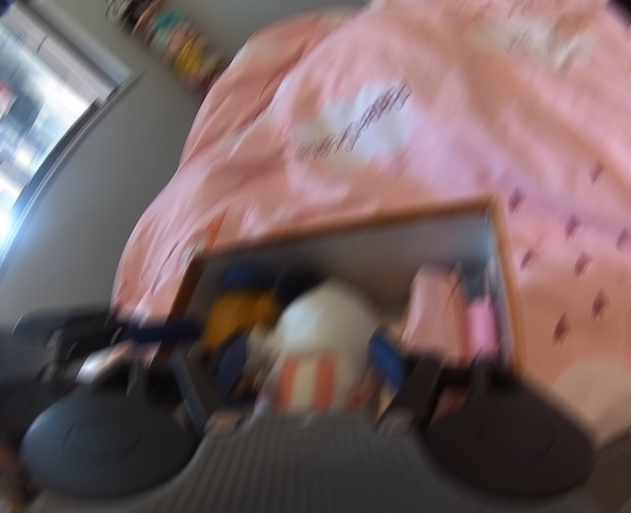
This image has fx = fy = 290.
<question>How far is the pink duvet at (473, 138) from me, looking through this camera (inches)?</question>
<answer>Approx. 8.9 inches.</answer>
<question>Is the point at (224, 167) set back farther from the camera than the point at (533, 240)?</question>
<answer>Yes.</answer>
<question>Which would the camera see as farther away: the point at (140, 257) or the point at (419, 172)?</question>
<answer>The point at (140, 257).</answer>
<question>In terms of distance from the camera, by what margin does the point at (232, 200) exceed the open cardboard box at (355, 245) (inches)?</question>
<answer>Approx. 8.1 inches.</answer>
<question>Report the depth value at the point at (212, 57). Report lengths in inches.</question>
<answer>Approx. 59.3 inches.</answer>
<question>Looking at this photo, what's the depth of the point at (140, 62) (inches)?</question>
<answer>Approx. 50.8 inches.</answer>
